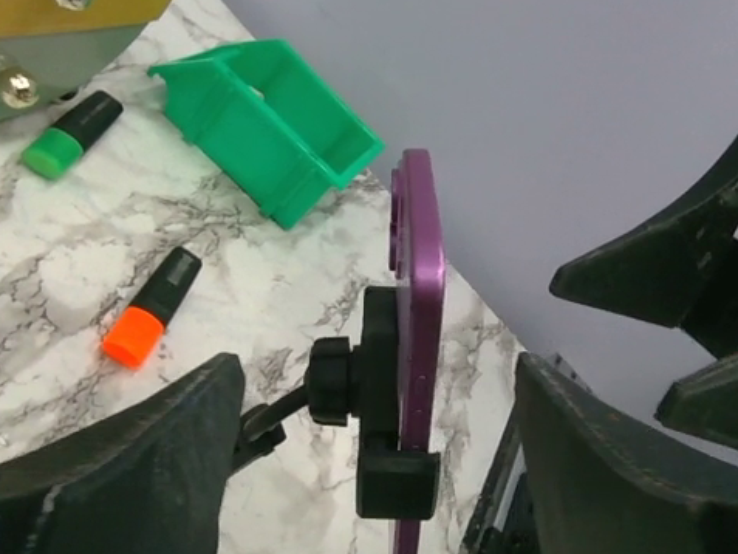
At what distance from the camera does pixel (31, 432) appear? Use a full sentence. -> The distance between the lens and pixel (31, 432) is 32.3 centimetres.
From the camera's point of view, which is nearer: pixel (288, 461) or pixel (222, 454)? Use a full sentence. -> Between pixel (222, 454) and pixel (288, 461), the nearer to the camera turns out to be pixel (222, 454).
From where the camera stands, is pixel (226, 144) or pixel (720, 246) closer? Use a full sentence. -> Measured from the camera, the closer of pixel (226, 144) and pixel (720, 246) is pixel (720, 246).
